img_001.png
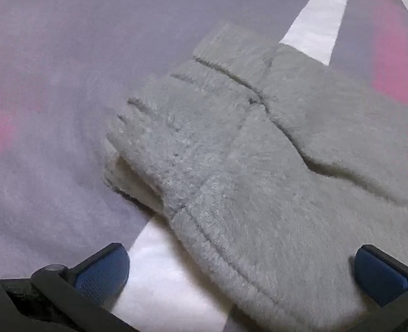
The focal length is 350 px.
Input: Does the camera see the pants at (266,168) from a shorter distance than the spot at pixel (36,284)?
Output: Nope.
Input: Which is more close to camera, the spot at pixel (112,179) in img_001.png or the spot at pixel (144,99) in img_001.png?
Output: spot at pixel (144,99) in img_001.png
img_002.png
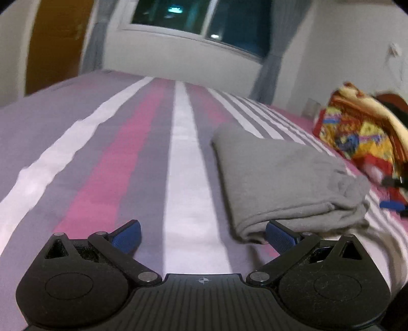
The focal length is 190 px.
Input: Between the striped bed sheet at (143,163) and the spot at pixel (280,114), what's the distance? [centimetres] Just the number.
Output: 109.9
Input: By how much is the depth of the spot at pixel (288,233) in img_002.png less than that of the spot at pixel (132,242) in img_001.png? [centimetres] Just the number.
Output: 3.7
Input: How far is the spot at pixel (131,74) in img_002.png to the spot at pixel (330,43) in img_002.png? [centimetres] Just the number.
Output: 196.0
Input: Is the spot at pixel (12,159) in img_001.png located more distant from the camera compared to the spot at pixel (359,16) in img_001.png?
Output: Nope.
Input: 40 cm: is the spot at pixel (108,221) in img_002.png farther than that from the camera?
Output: Nope.
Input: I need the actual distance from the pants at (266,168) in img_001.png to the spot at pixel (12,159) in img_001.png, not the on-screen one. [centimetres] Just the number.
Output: 12.6
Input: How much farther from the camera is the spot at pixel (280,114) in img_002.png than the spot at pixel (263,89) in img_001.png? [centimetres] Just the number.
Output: 94.6
